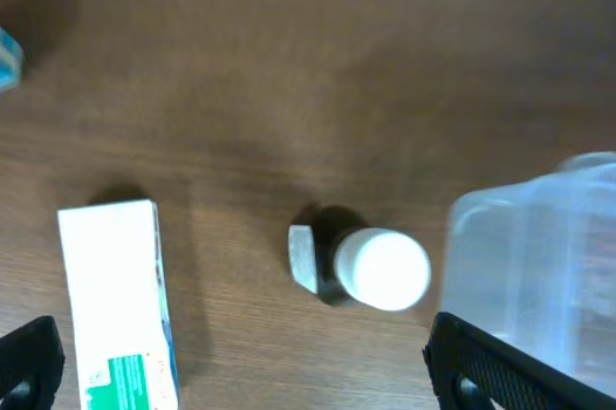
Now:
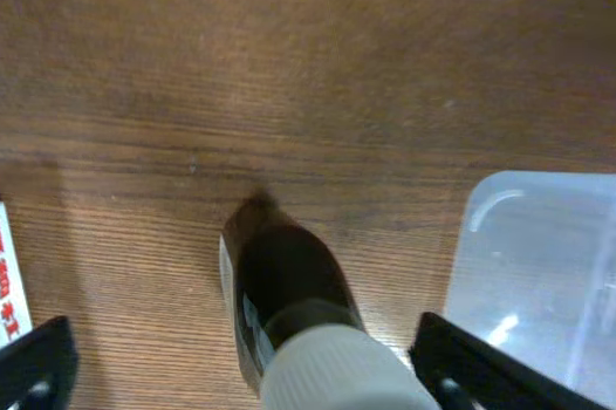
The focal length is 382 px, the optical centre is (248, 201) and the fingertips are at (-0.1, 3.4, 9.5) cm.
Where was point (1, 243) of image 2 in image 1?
[156, 226]
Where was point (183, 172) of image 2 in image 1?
[265, 189]
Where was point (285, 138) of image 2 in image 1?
[328, 168]
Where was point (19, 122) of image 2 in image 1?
[167, 155]
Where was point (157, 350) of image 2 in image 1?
[244, 310]
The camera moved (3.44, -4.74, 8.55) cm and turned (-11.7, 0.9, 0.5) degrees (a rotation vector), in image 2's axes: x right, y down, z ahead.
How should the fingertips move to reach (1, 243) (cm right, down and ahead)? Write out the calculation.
Match in image 1: (156, 226)
Lens distortion: small
Corrected for the turn = (156, 226) rotated by (11.7, -0.9, -0.5) degrees = (149, 148)
Shift in x = 149 − 1 = 148 px
Pixels from centre = 149 − 248 = -99 px
Depth = (focal length × move right − pixels from centre × move ahead) ÷ shift = (382 × 3.44 − (-99) × 8.55) ÷ 148 = (1314.08 − (-846.45)) ÷ 148 = 2160.53 ÷ 148 = 14.6 cm
Right of the camera ≈ -9.6 cm
Down from the camera ≈ 1.6 cm
From the fingertips = (right, down, depth) − fingertips = (-9.6, 1.6, 14.6) − (-0.1, 3.4, 9.5) = (-9.5, -1.8, 5.1) cm
Is that point where the fingertips would close? no
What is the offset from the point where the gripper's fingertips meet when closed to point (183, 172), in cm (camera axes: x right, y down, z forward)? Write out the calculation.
Match in image 1: (265, 189)
Lens distortion: small
Corrected for the turn = (265, 189) rotated by (11.7, -0.9, -0.5) degrees = (259, 109)
Shift in x = 259 − 183 = 76 px
Pixels from centre = 259 − 248 = 11 px
Depth = (focal length × move right − pixels from centre × move ahead) ÷ shift = (382 × 3.44 − 11 × 8.55) ÷ 76 = (1314.08 − 94.05) ÷ 76 = 1220.03 ÷ 76 = 16.1 cm
Right of the camera = (x − centre x) × depth ÷ focal length = (183 − 248) × 16.1 ÷ 382 = -2.7 cm
Down from the camera = (y − centre y) × depth ÷ focal length = (172 − 201) × 16.1 ÷ 382 = -1.2 cm
From the fingertips = (right, down, depth) − fingertips = (-2.7, -1.2, 16.1) − (-0.1, 3.4, 9.5) = (-2.6, -4.6, 6.6) cm
Is that point where the fingertips would close? no
